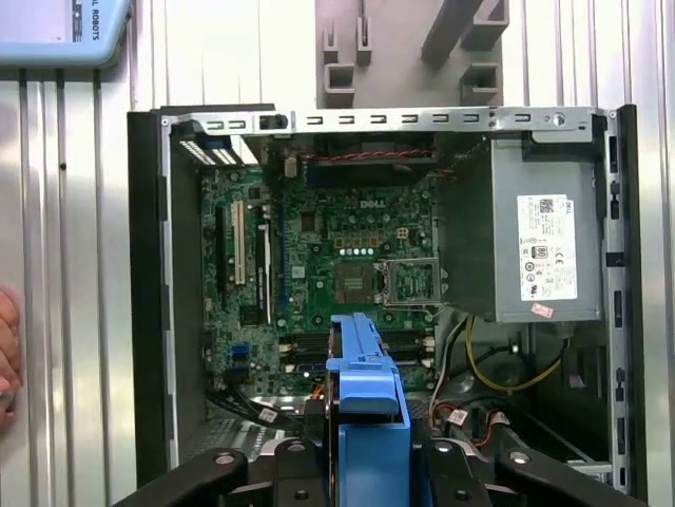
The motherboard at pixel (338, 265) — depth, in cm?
44.4
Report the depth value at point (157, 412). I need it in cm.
28.3
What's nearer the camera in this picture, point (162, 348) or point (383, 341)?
point (162, 348)
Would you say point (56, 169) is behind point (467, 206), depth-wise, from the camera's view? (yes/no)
yes
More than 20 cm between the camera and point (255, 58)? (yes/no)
yes
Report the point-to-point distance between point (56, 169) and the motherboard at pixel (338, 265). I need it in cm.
32.9
